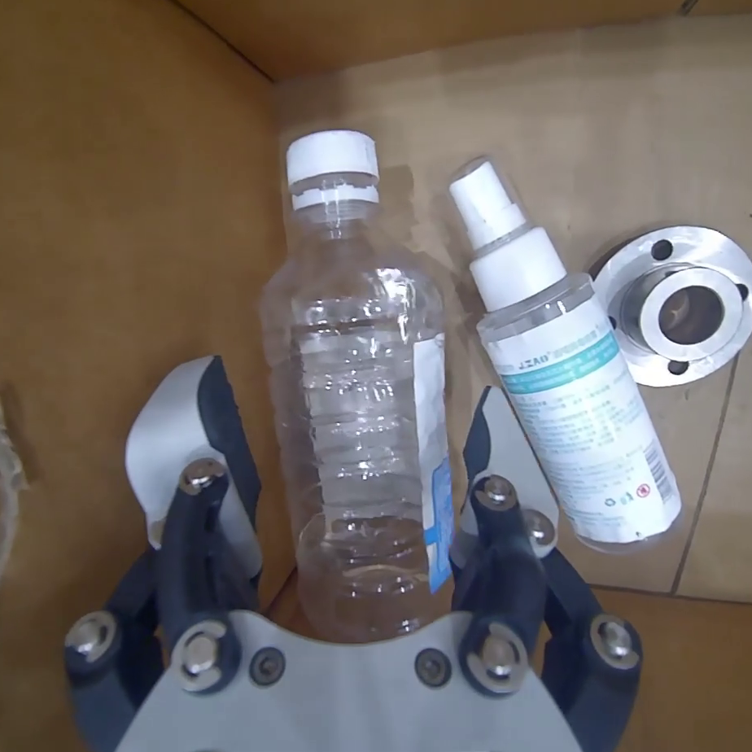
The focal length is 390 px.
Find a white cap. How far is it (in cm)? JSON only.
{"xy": [514, 270], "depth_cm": 12.3}
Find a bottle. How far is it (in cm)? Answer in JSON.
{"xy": [547, 335], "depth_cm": 11.9}
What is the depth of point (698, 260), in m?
0.122
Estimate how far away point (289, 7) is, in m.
0.111
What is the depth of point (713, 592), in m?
0.157
